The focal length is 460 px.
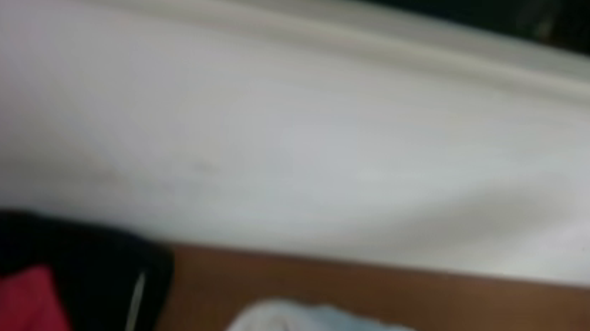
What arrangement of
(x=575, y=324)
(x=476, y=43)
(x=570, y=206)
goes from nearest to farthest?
(x=476, y=43), (x=570, y=206), (x=575, y=324)

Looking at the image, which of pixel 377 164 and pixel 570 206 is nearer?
pixel 377 164

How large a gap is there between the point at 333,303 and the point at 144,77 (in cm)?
39.3

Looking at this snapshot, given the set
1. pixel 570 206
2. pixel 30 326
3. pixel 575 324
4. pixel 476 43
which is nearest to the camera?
pixel 476 43

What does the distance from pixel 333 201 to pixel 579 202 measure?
34.0cm

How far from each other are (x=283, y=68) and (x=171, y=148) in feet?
0.558

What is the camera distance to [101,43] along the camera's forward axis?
0.448 m

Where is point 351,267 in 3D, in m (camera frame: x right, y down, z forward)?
(0.088, 0.158, 0.702)

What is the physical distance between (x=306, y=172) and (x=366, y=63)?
16.8 centimetres

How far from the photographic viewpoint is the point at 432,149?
52.6 centimetres

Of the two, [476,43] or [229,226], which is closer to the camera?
[476,43]

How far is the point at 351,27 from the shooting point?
1.394ft

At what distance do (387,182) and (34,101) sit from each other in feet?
1.277

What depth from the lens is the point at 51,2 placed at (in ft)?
1.384

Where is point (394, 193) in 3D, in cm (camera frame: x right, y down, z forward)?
(12.9, 3.7, 58.7)

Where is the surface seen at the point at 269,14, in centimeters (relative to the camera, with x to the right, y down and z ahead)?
(-2.1, -13.2, 41.9)

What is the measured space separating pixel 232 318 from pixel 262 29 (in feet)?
1.257

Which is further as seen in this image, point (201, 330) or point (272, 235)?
point (272, 235)

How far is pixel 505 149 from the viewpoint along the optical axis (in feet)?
1.706

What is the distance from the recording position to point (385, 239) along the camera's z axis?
26.01 inches

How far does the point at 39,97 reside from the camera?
0.499 metres

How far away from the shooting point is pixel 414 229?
0.641 meters

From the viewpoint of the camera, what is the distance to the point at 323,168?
556mm
